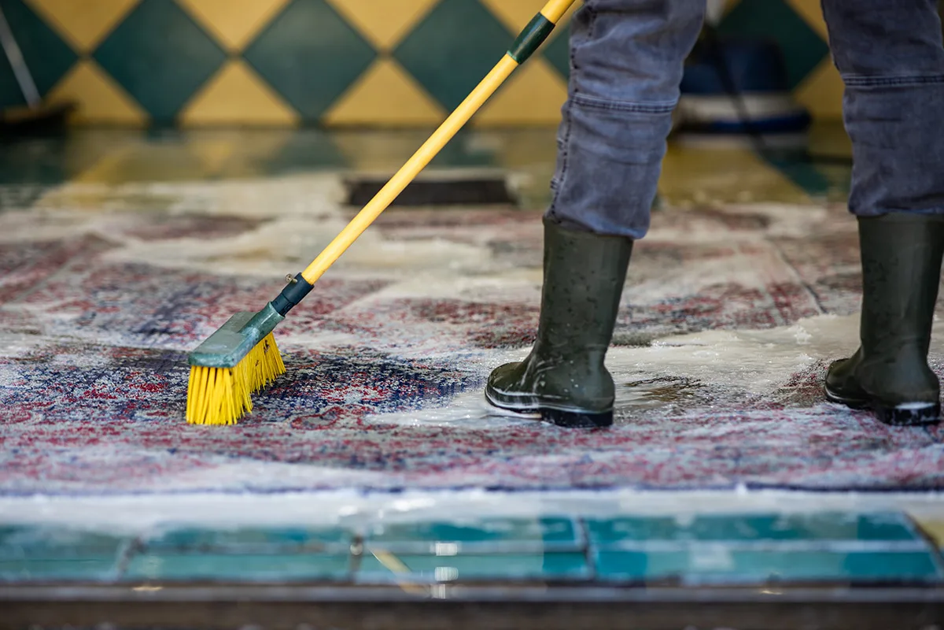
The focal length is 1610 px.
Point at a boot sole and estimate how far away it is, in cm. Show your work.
Pixel: (558, 416)
Endpoints: (485, 401), (612, 423)
Apparent span = √((612 - 485)² + (423 - 401)²) = 129 px
Actual span ≈ 19.8 cm
Depth = focal length · actual span / apparent span = 1610 · 19.8 / 129 = 247.1 cm
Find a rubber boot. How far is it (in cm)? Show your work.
Pixel: (570, 332)
Endpoints: (547, 420), (595, 235)
Apparent span = √((595 - 547)² + (420 - 235)²) = 191 px
Actual span ≈ 29.3 cm
Depth = focal length · actual span / apparent span = 1610 · 29.3 / 191 = 247.0 cm
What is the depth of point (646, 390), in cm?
264.9
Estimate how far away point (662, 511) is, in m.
2.235
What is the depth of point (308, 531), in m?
2.187
